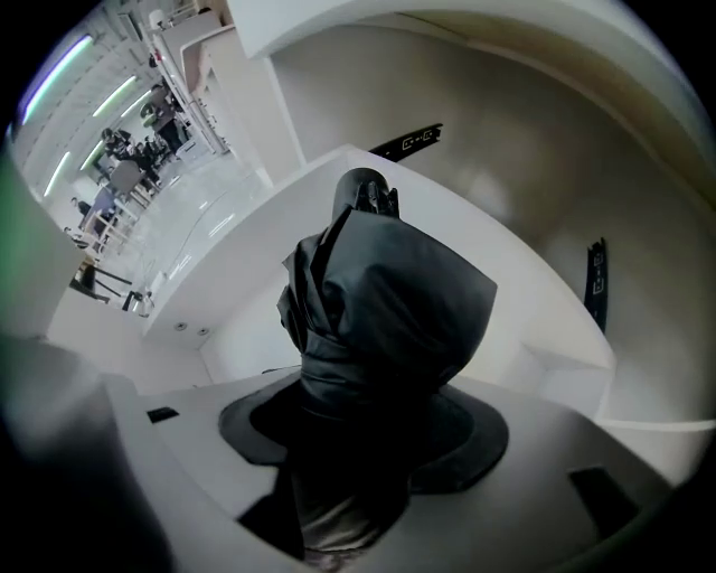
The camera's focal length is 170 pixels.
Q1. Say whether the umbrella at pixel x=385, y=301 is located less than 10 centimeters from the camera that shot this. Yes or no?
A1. Yes

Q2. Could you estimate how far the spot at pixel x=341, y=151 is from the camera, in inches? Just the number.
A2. 5.6

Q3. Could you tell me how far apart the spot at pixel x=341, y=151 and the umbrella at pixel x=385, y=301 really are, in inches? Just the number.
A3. 6.3

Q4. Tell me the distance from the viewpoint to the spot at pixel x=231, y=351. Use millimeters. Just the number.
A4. 148

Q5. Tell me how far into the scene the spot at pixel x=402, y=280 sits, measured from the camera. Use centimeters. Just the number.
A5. 6.5

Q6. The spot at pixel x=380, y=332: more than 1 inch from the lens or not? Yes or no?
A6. Yes

